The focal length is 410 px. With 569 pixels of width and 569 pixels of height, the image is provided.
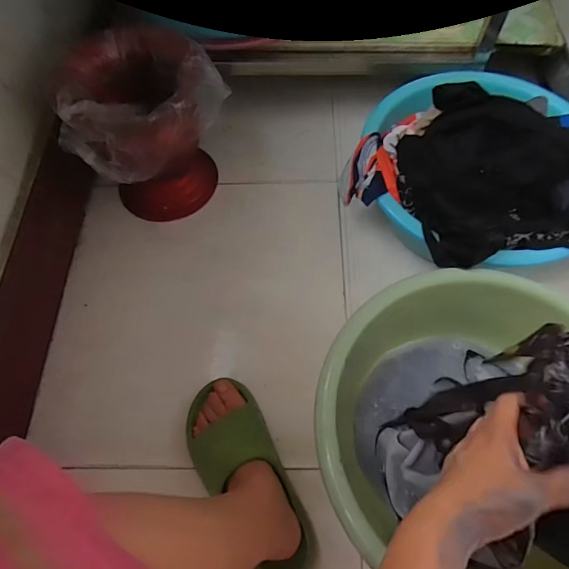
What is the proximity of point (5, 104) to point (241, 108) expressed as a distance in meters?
0.39

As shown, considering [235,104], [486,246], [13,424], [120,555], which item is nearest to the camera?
[120,555]

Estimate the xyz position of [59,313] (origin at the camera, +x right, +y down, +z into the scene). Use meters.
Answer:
(-0.380, 0.049, 0.691)

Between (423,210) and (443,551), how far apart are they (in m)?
0.42

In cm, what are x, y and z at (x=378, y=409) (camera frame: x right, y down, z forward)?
(13.4, 17.8, 58.2)

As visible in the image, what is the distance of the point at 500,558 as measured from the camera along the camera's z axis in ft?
1.20

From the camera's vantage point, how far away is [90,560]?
0.665 ft

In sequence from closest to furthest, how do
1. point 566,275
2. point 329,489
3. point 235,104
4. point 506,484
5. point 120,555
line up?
point 120,555 → point 506,484 → point 329,489 → point 566,275 → point 235,104

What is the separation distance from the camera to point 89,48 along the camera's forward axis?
0.68 metres

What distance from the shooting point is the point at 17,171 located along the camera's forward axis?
0.62 m

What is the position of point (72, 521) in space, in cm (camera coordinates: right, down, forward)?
(-10.2, 11.5, 19.7)

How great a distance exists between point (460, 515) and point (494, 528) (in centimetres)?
2.5

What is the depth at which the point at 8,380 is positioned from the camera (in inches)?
22.21

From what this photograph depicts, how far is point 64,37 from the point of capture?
2.636 ft

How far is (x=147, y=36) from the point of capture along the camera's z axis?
2.061 ft

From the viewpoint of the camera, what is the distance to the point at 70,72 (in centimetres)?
60.8

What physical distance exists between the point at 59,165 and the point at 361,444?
67.0 cm

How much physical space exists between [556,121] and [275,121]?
0.49 meters

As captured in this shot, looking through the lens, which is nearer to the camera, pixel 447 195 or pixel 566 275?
pixel 447 195

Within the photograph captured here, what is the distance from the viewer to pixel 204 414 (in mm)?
571

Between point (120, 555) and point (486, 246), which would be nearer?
point (120, 555)

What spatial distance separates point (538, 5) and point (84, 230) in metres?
0.93

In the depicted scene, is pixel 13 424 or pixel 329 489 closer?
pixel 329 489
